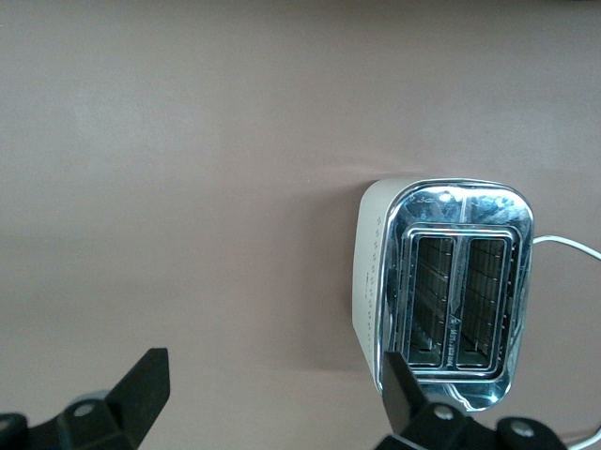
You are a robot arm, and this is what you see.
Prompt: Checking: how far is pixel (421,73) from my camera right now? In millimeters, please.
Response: 504 millimeters, roughly.

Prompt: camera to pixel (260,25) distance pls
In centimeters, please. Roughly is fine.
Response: Close to 49 centimeters.

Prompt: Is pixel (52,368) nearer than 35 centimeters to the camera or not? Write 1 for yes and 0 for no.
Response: 0

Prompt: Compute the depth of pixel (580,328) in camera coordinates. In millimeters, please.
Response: Depth: 564 millimeters.

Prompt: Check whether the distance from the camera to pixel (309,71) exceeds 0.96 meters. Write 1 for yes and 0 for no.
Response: 0

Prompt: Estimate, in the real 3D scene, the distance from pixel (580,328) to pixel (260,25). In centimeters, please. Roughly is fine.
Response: About 66 centimeters, straight-line.

